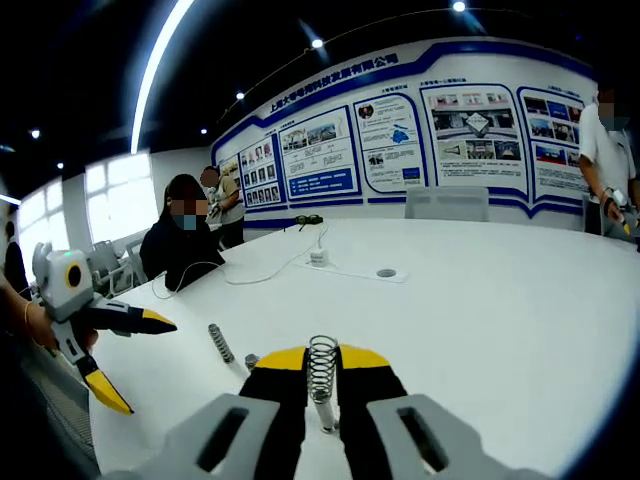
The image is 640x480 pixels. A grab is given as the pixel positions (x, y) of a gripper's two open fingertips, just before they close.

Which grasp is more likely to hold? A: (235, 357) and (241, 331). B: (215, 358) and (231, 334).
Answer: B

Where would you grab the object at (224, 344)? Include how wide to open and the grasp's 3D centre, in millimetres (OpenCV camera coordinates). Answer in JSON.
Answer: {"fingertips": [[202, 346], [241, 343]], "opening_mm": 58, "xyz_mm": [-129, 124, 222]}

